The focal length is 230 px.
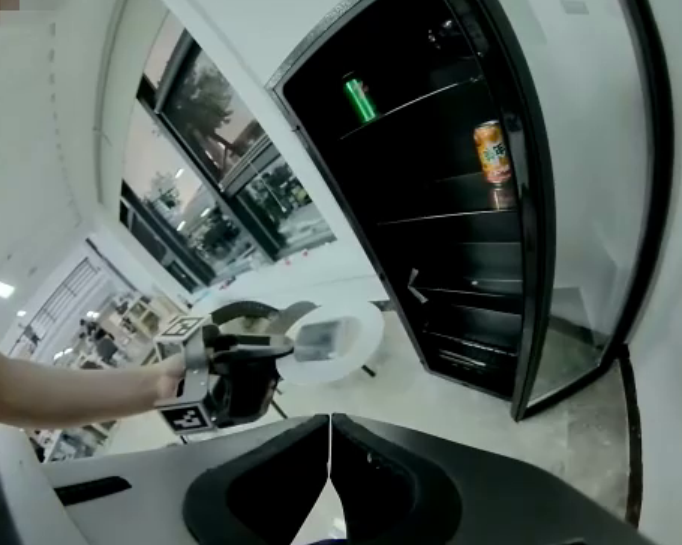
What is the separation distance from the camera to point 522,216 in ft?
0.85

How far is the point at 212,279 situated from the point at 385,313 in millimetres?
2550

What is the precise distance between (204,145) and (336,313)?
1682mm

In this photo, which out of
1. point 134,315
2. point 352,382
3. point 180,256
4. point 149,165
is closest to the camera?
point 352,382

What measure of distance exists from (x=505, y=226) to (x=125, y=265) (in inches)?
207.17

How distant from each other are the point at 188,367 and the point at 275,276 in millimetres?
1512

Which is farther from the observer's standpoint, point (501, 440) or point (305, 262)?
point (305, 262)

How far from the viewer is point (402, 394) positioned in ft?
2.75

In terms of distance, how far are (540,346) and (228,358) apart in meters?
0.52

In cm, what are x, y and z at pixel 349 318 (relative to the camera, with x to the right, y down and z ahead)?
(1.2, 6.0, 29.4)

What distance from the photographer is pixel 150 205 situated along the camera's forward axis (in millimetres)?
2177

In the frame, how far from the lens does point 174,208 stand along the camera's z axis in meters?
2.05

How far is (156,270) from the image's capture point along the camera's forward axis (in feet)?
10.17

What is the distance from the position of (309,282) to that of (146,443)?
7.820 ft

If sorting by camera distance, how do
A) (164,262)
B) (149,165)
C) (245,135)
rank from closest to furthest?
1. (245,135)
2. (149,165)
3. (164,262)

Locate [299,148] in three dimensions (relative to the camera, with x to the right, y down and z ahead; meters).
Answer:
(-0.156, -0.480, 0.836)

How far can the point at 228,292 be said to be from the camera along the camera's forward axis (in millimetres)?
2075

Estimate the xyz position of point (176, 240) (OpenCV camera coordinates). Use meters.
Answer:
(-2.086, -0.476, 2.534)

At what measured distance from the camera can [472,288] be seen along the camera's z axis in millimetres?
745

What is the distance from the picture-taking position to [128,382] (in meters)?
0.18

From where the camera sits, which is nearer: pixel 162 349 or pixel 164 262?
pixel 162 349

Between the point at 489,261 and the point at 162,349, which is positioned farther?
the point at 489,261

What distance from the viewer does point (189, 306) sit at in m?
2.28
